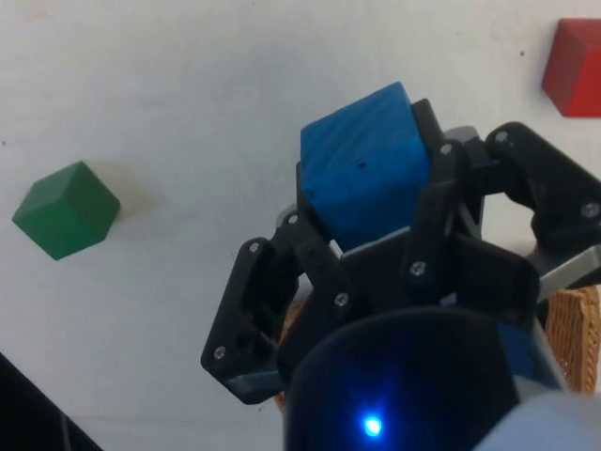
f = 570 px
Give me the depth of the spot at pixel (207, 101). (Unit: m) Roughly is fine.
Estimated at 0.42 meters.
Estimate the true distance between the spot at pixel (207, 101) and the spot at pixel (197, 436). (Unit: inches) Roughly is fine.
About 18 inches, straight-line.
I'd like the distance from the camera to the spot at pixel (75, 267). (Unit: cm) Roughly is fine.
That's 53 centimeters.
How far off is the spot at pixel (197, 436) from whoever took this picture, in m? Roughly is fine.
0.72 meters.
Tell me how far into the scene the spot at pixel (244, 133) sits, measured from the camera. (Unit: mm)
It's roughly 439 millimeters from the lens.
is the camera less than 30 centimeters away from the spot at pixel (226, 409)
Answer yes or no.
no
